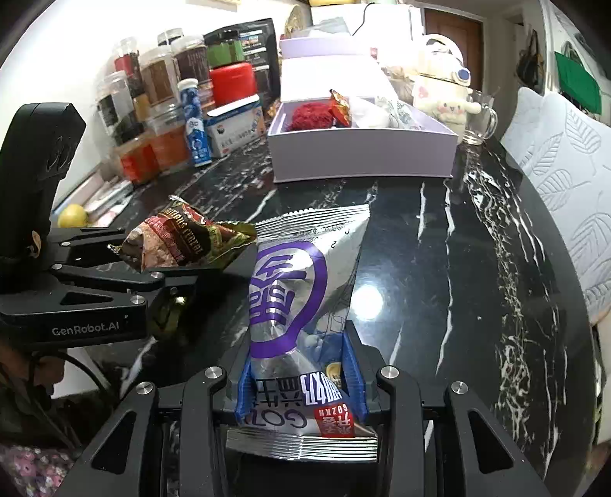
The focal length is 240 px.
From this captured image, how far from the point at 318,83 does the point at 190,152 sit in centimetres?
28.1

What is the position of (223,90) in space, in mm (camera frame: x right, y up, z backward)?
(-151, 300, -361)

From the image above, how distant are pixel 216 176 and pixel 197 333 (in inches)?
9.14

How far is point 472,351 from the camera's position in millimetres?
111

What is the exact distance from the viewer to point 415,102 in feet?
1.010

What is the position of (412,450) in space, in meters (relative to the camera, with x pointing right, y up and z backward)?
(0.028, -0.050, -0.040)

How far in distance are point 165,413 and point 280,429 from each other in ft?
0.147

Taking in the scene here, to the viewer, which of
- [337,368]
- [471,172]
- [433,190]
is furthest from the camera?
[471,172]

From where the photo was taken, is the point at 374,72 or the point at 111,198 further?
the point at 374,72

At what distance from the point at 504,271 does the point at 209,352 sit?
9.12 inches

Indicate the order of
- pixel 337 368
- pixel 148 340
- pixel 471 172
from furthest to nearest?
pixel 471 172 → pixel 148 340 → pixel 337 368

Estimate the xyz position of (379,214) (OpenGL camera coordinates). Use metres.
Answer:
(0.068, 0.032, -0.210)

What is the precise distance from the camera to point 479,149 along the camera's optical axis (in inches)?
13.08

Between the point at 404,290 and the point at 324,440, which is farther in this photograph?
the point at 404,290

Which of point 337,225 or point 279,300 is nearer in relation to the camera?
point 279,300

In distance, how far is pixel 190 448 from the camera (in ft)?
0.130

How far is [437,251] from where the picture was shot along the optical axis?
17.1cm

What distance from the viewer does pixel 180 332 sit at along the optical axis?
142 mm

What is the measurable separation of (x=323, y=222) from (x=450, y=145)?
225mm

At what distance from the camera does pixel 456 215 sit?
7.90 inches

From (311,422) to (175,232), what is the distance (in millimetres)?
123

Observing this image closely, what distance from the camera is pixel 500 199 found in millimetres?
218

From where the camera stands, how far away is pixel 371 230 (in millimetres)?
195
